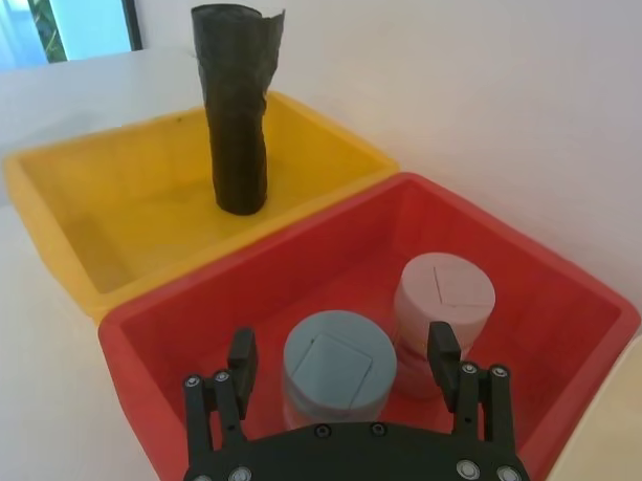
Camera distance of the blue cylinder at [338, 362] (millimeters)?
Roughly 180 mm
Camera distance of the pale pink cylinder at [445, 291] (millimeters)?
Roughly 217 mm
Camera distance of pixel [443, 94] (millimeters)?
Roughly 357 mm
